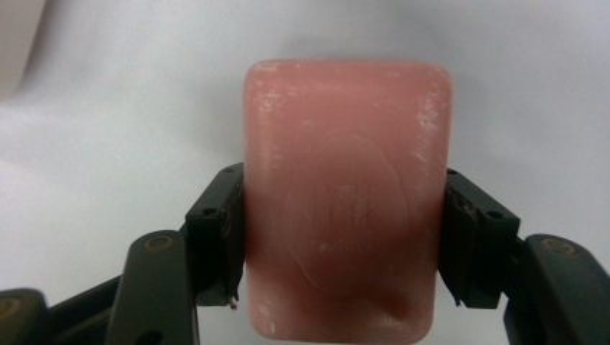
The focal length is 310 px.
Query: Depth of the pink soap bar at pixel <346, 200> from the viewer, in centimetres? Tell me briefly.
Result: I'd estimate 7.5 cm.
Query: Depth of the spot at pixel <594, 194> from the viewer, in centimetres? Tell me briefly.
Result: Its depth is about 13.7 cm.
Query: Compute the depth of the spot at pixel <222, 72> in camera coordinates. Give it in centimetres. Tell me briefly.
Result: Roughly 11.3 cm from the viewpoint.
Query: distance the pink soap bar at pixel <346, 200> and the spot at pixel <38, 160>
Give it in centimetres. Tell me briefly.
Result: About 12.0 cm, straight-line.
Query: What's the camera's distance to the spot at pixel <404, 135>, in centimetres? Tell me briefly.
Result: It's about 7.4 cm away.
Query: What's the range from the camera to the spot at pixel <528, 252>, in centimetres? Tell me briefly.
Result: Around 6.3 cm.
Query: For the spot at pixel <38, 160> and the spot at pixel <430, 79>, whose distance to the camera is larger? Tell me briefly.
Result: Looks like the spot at pixel <38, 160>.
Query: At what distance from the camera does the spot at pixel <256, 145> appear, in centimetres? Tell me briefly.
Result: The camera is 7.6 cm from the spot at pixel <256, 145>.
